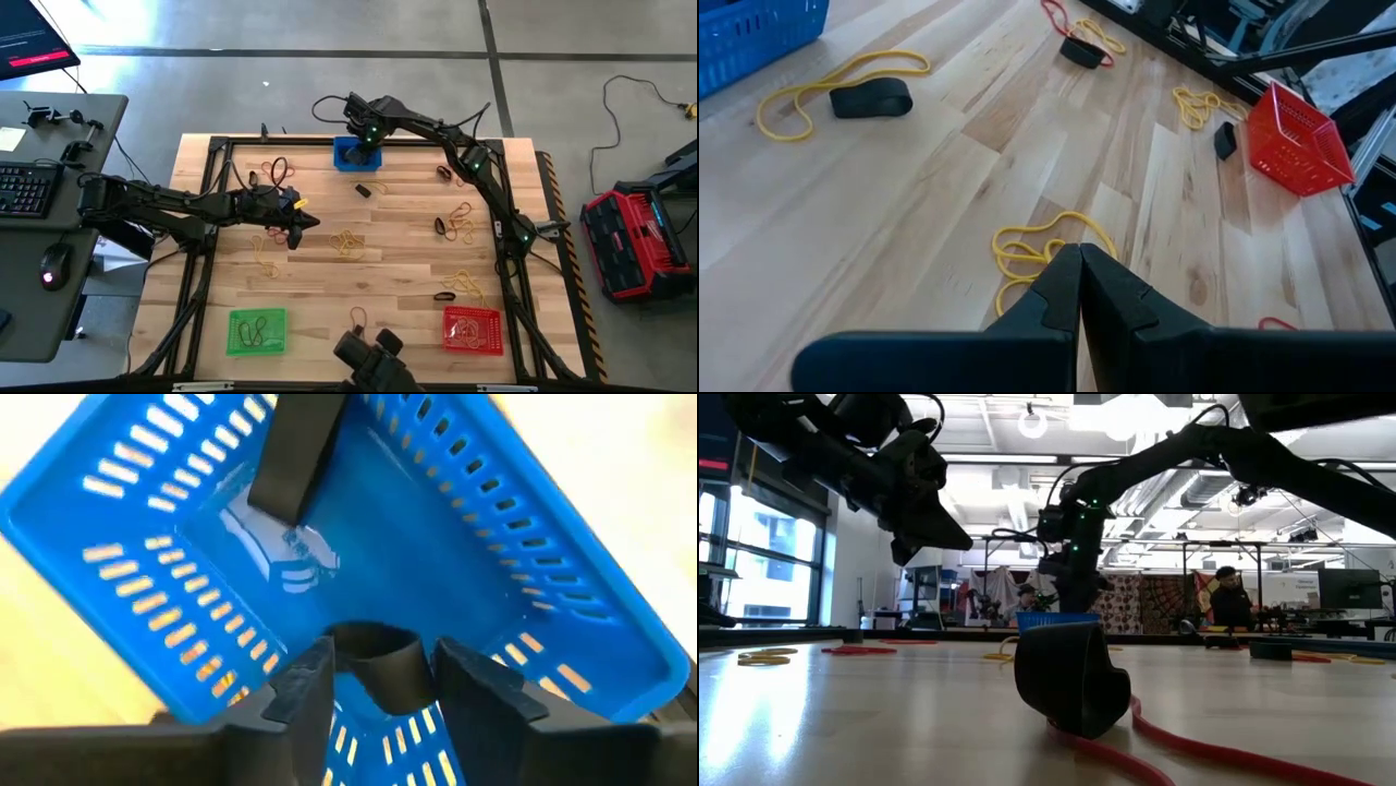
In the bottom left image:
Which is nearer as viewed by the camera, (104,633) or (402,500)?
(104,633)

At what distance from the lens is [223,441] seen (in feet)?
0.411

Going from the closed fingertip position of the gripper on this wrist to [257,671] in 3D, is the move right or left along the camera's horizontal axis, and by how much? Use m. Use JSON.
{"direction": "left", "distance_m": 0.046}

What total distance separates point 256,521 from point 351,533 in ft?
0.127

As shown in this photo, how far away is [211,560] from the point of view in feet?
0.477

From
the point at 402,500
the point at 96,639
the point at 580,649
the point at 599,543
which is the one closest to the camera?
the point at 599,543

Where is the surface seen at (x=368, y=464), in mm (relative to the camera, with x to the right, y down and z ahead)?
(5, -48, 134)

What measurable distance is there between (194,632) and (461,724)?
0.088 metres

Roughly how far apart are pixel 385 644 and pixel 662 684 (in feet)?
0.263

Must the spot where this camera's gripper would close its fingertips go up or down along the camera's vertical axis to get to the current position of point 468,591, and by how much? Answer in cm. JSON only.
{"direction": "up", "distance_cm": 1.8}

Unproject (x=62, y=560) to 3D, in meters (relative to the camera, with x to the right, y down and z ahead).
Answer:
(-0.080, -0.009, 0.096)

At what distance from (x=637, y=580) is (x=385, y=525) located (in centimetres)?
10.1

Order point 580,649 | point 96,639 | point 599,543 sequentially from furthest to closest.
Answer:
point 96,639
point 580,649
point 599,543

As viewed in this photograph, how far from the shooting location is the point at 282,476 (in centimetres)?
12.1

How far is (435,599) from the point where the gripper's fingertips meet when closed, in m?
0.042

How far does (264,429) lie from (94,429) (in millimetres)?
57

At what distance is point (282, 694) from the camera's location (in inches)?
2.61

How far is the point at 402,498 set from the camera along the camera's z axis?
136 mm

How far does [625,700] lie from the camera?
0.298 feet

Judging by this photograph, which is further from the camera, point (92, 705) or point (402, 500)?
point (92, 705)

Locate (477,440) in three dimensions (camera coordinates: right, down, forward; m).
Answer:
(0.031, -0.038, 0.088)

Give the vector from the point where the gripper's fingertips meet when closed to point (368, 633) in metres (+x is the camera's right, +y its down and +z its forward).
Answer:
(-0.005, -0.002, 0.030)

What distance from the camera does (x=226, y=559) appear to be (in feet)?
0.476

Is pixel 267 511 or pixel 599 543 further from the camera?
pixel 267 511

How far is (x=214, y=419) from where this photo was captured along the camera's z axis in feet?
0.373

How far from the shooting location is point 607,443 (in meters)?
0.131

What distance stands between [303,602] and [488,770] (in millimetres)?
95
